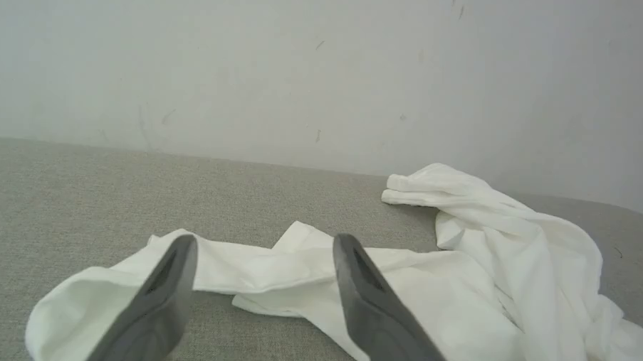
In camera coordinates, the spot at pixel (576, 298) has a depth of 8.8 inches.
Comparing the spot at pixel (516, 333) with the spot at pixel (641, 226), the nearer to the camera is the spot at pixel (516, 333).
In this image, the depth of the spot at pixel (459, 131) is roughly 23.8 inches.
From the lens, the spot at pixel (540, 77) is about 22.9 inches away.
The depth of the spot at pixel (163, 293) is 3.0 inches.
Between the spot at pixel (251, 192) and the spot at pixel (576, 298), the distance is 9.8 inches.
